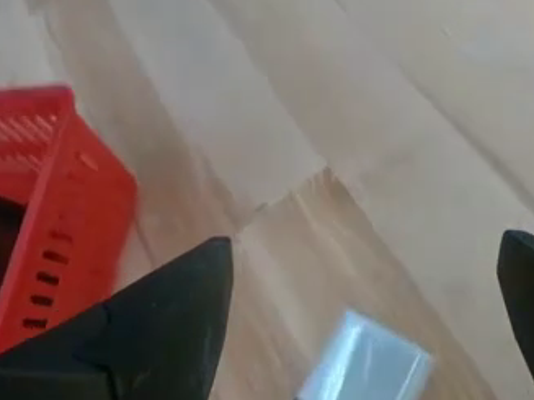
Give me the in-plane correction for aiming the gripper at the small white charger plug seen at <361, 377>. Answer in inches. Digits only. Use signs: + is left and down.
+0.0, +1.7

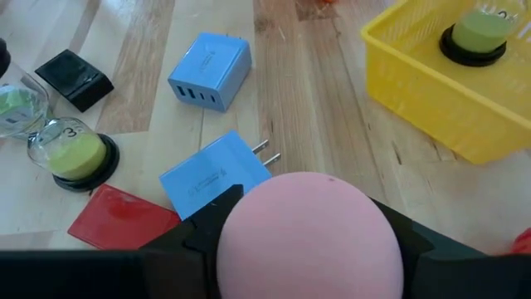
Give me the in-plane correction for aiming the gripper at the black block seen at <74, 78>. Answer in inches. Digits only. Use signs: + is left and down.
+6.8, -1.3

